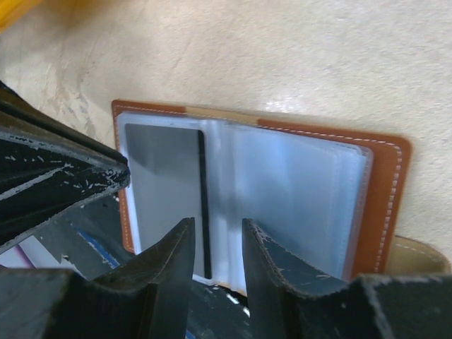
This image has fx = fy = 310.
Q: To bring the wallet near (229, 166) to the brown card holder near (416, 258), should the robot move it toward the left or the right side of the image?
1. left
2. right
A: 2
Q: Compared to the wallet near (229, 166), which way vertically is the brown card holder near (416, 258) in the image, down or up?
1. down
2. up
A: 1
